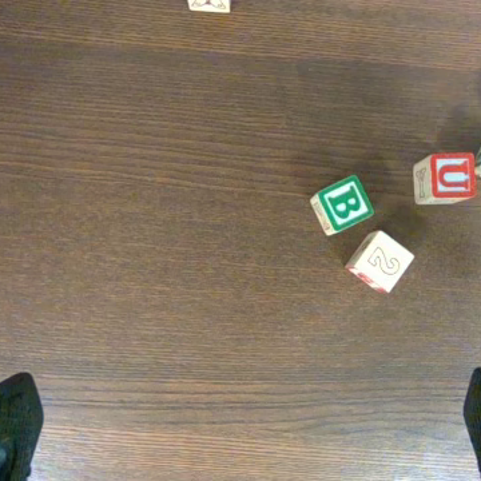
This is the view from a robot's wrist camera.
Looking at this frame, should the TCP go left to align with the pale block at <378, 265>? No
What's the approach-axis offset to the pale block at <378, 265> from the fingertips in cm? 18.1 cm or so.
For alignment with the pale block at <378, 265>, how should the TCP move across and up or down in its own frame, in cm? The gripper should go 8.2 cm right and 6.9 cm down.
